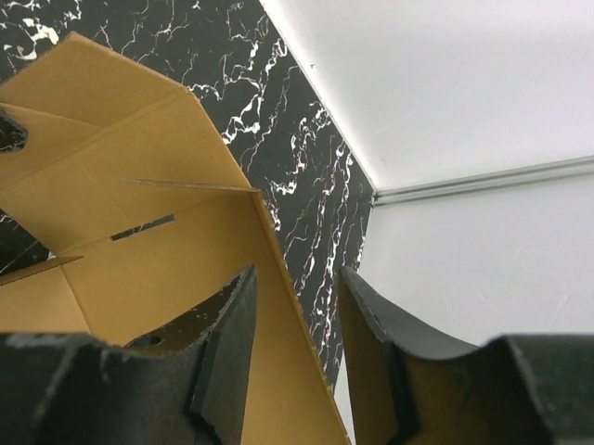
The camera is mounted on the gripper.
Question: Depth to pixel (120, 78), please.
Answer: I'd estimate 6.3 in.

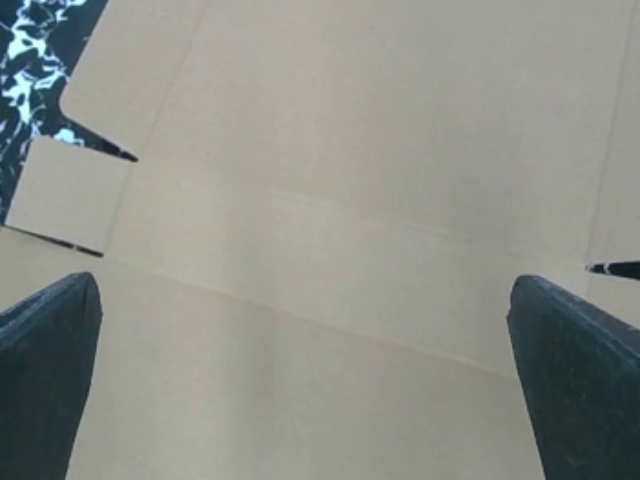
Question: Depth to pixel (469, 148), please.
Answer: I'd estimate 15.4 in.

